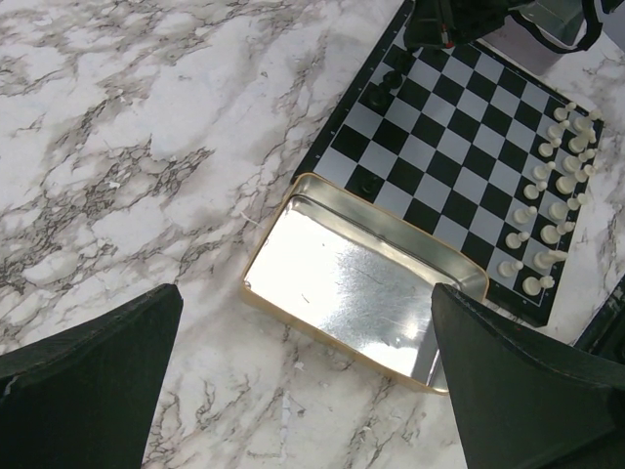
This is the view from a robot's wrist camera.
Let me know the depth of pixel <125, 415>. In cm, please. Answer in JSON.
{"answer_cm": 10.7}
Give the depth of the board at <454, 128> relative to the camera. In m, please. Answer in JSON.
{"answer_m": 0.448}
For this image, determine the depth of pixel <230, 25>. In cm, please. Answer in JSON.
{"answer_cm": 45.0}
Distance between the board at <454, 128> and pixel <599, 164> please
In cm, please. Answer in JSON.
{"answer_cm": 20.6}
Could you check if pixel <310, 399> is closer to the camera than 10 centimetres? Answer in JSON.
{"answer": false}
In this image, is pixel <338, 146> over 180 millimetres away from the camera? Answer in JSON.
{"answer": true}
